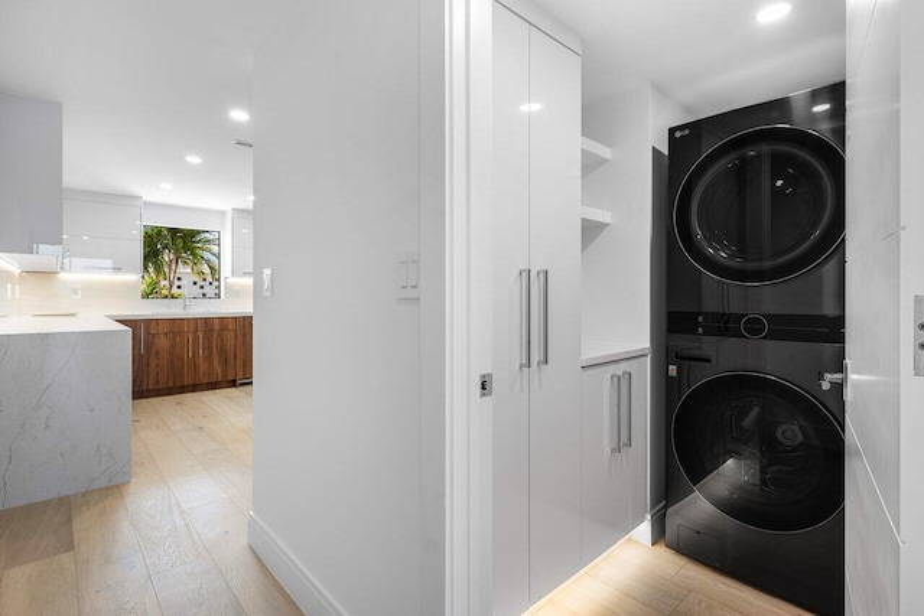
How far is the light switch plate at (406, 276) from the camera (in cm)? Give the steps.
Edge pixels: (407, 252), (408, 300)
Actual size ≈ 12.0 cm
Apparent size = √((408 − 407)² + (300 − 252)²) = 48 px
Focal length ≈ 460 px
Depth = focal length × actual size / apparent size = 460 × 12.0 / 48 = 115.0 cm
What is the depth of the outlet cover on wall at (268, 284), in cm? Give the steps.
Edge pixels: (267, 267), (267, 297)
Actual size ≈ 12.3 cm
Apparent size = 297 − 267 = 30 px
Depth = focal length × actual size / apparent size = 460 × 12.3 / 30 = 188.6 cm
